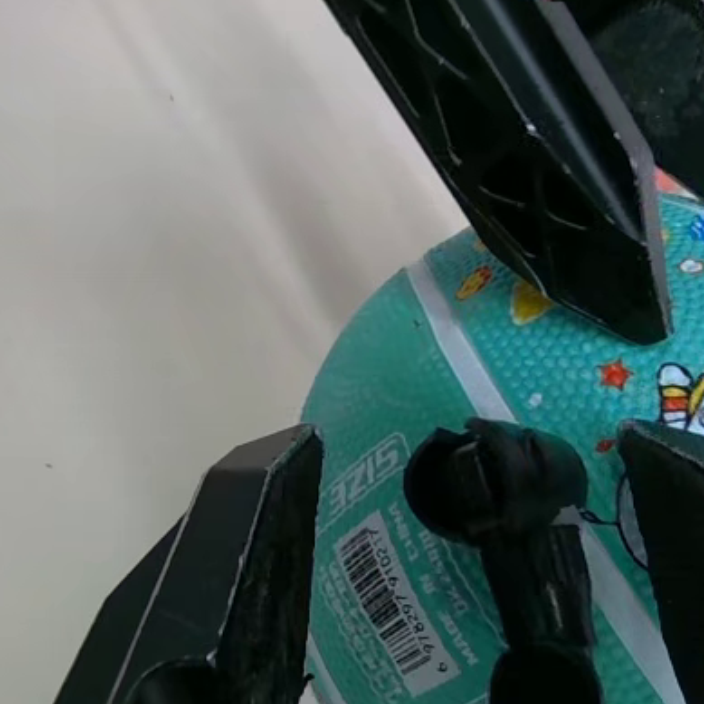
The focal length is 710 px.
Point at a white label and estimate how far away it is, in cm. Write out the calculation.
Location: (368, 556)
Edge pixels: (354, 528), (434, 687)
Apparent size = √((434 − 354)² + (687 − 528)²) = 178 px
True size ≈ 2.8 cm
Depth = focal length × true size ÷ apparent size = 710 × 2.8 ÷ 178 = 11.2 cm
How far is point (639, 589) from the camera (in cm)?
9.9
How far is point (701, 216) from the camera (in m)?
0.130
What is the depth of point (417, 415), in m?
0.121
